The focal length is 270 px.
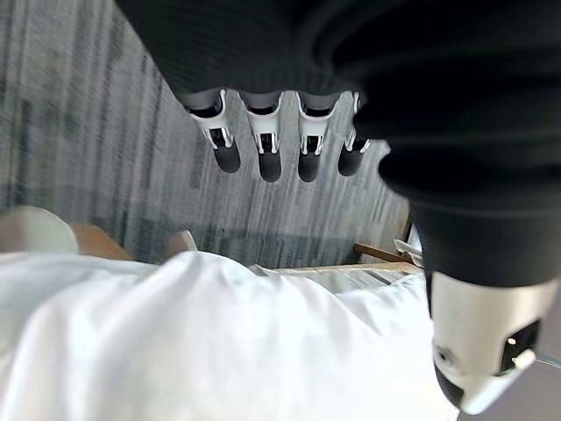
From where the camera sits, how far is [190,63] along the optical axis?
71 millimetres

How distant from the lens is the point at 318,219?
1.03 meters

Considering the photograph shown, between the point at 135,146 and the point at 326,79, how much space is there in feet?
2.07

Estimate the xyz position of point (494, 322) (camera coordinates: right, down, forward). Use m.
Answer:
(0.051, 0.023, 0.067)

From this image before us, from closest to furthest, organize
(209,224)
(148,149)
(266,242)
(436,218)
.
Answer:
(436,218) → (148,149) → (209,224) → (266,242)

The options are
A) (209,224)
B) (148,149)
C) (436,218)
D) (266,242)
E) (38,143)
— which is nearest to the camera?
(436,218)

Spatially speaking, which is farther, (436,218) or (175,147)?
(175,147)

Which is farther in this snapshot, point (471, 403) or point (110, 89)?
point (110, 89)

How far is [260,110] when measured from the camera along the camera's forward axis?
0.13 meters

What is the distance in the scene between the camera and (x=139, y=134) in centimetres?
59.0

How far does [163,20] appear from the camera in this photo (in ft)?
0.19

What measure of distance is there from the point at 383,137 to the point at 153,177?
0.66m

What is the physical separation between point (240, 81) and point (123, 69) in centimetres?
62.1

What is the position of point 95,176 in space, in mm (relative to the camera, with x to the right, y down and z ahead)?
(-383, -100, 554)

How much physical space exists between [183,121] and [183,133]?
0.03 metres

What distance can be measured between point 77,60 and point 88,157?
171 mm

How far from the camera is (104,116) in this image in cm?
54.1

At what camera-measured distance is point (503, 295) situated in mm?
63

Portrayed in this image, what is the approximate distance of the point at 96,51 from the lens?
0.51 meters

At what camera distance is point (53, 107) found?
19.14 inches

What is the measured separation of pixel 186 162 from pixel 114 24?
11.19 inches

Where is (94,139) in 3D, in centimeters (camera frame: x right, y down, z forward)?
(-37.4, -16.9, 53.8)

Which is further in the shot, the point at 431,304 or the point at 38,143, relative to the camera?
the point at 38,143
